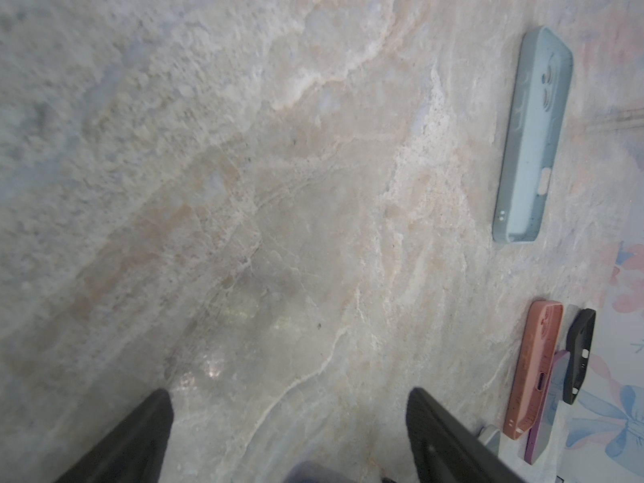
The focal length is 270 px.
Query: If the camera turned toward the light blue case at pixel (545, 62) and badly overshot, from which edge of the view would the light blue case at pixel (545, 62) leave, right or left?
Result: left
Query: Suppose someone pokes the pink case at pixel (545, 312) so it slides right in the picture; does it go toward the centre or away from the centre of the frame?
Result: away from the centre
